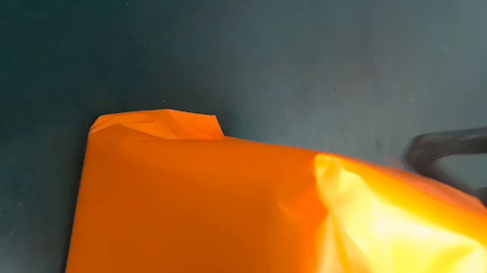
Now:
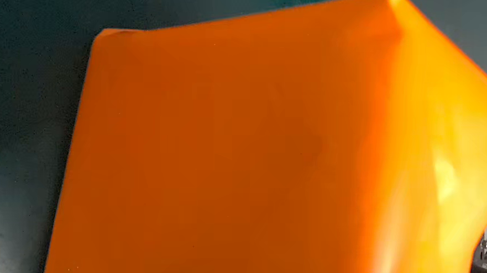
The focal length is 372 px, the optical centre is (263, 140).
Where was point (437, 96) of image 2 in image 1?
moved
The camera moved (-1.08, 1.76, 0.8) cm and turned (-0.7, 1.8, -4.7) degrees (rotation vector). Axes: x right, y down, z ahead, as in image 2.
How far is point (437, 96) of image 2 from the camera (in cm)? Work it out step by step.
Match in image 1: it moved, so can't triangulate
Depth by eye ≈ 8.3 cm
